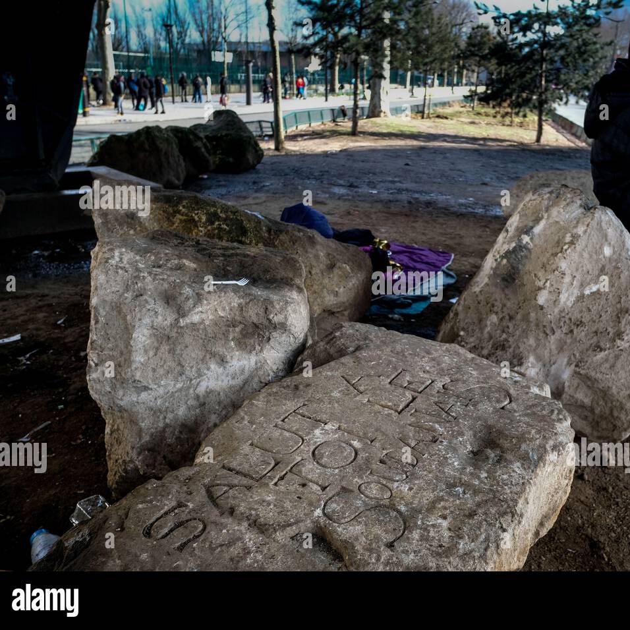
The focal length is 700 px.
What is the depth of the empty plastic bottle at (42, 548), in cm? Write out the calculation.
Edge pixels: (55, 534), (31, 563)
Actual size ≈ 16.8 cm
Size in the image = √((55 - 31)² + (563 - 534)²) = 38 px
Depth = focal length × actual size / size in the image = 700 × 16.8 / 38 = 309.5 cm
